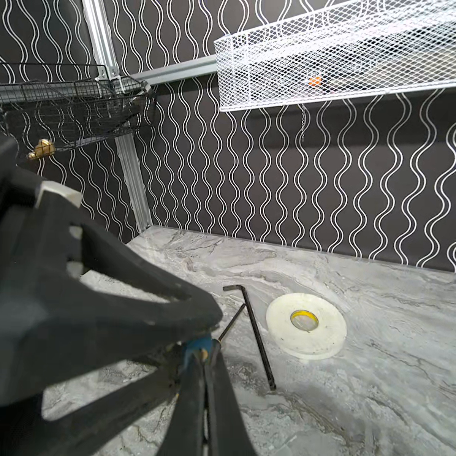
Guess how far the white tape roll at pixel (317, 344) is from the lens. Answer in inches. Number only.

14.4

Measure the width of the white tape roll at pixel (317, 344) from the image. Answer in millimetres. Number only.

116

